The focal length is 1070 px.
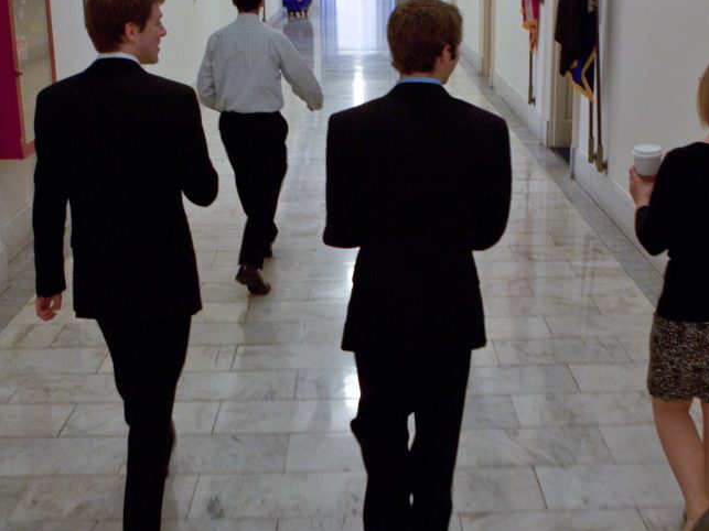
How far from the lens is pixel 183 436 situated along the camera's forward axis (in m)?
3.96

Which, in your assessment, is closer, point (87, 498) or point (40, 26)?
point (87, 498)

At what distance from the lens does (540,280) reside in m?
5.65

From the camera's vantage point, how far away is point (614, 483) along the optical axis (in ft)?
11.6

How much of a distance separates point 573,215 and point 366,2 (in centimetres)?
1854

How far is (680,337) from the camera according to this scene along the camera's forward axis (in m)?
2.87

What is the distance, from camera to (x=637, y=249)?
241 inches

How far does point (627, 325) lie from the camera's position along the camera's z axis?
16.3ft

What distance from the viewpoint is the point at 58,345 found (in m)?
4.89

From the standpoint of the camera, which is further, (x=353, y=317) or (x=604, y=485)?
(x=604, y=485)

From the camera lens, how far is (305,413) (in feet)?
13.6

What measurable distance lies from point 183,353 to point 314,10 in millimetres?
20689

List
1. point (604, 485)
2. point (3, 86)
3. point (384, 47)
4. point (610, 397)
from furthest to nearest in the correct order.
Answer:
point (384, 47), point (3, 86), point (610, 397), point (604, 485)

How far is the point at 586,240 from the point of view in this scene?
6.36 meters

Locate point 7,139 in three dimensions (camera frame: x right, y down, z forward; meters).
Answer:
(-1.85, -0.67, 5.82)

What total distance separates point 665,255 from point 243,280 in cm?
221

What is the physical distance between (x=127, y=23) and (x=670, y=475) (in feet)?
7.48

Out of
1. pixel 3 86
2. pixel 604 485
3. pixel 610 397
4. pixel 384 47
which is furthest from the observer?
pixel 384 47

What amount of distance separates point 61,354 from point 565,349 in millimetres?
2220

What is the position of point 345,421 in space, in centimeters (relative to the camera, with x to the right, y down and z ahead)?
(-3, 59, 408)

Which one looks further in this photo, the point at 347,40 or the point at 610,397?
the point at 347,40

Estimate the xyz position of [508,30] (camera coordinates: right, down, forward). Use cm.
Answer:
(162, -246, 1115)

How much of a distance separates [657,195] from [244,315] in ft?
9.37
